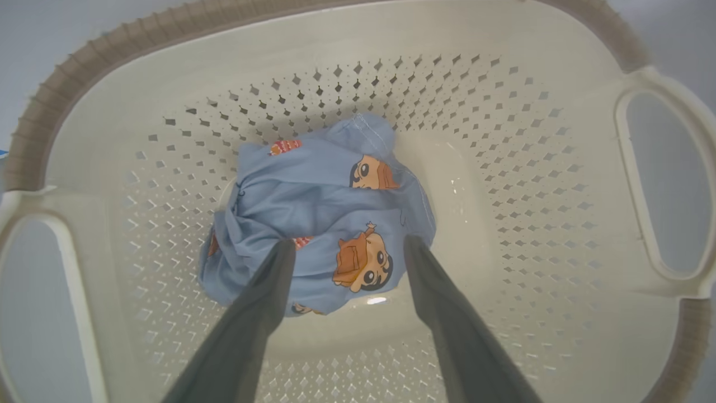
Report the depth value at the clothes seen at (314, 196). Answer in millimetres. Format: JSON -> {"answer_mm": 177}
Depth check: is the spot at pixel (643, 266) in front of the basket seen at (503, 140) from the camera's point of view? Format: JSON -> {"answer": true}
Tell me the distance from the viewpoint to the spot at pixel (475, 336). Answer in millimetres. Format: JSON -> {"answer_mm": 63}
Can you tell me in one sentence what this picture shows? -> A two-fingered gripper is held over a cream-coloured laundry basket with a crumpled blue cloth, printed with cartoon characters, lying at the bottom.
please estimate depth for the spot at pixel (228, 119)
Answer in millimetres. Format: JSON -> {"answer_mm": 173}
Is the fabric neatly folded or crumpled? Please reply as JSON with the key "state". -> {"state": "crumpled"}
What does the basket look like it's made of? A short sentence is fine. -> It seems to be made of plastic.
